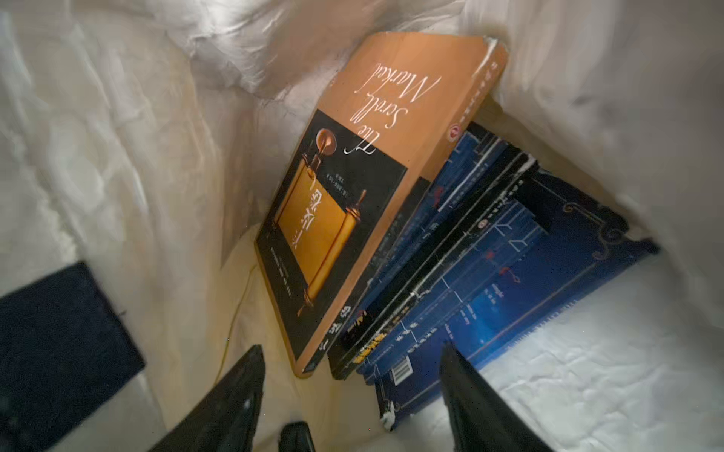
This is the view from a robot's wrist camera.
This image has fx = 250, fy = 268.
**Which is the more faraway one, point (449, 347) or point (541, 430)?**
It would be point (541, 430).

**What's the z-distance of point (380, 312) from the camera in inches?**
Approximately 7.7 in.

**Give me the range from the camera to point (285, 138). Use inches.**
Around 9.6 in.

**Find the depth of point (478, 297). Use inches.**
Looks like 7.1 in.

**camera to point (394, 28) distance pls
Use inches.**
The depth is 7.6 in.

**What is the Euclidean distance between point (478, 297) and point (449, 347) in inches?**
About 3.9 in apart.

